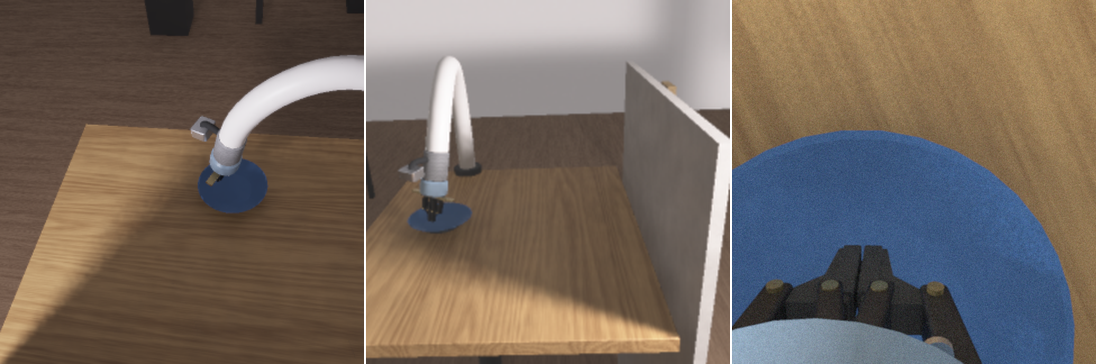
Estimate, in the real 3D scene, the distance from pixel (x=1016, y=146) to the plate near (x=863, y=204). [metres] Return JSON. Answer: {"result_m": 0.069}
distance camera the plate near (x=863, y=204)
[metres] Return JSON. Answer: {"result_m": 0.142}
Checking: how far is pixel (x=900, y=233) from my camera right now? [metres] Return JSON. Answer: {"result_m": 0.148}
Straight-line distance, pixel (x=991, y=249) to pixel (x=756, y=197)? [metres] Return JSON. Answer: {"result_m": 0.091}
